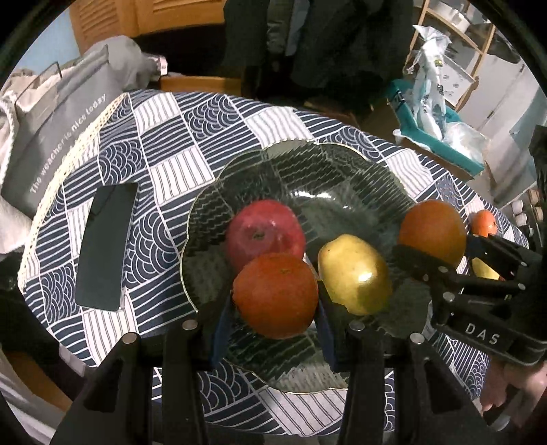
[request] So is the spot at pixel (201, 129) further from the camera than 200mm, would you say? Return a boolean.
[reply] true
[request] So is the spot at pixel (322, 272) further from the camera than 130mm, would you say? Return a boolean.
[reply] true
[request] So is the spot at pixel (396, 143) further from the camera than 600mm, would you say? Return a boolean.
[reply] false
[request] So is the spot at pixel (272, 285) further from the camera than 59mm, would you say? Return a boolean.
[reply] true
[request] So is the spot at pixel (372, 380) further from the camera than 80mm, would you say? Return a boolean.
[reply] false
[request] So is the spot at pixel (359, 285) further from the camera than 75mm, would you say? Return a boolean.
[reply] true
